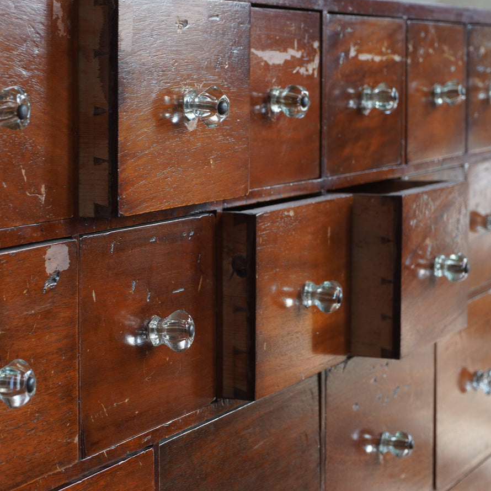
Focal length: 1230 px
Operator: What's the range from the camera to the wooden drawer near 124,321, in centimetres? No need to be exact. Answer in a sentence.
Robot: The z-distance from the camera to the wooden drawer near 124,321 is 80 cm.
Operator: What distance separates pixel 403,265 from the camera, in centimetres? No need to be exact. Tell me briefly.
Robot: The depth at pixel 403,265 is 95 cm.
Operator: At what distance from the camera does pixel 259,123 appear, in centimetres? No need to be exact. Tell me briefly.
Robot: The distance from the camera to pixel 259,123 is 89 cm.
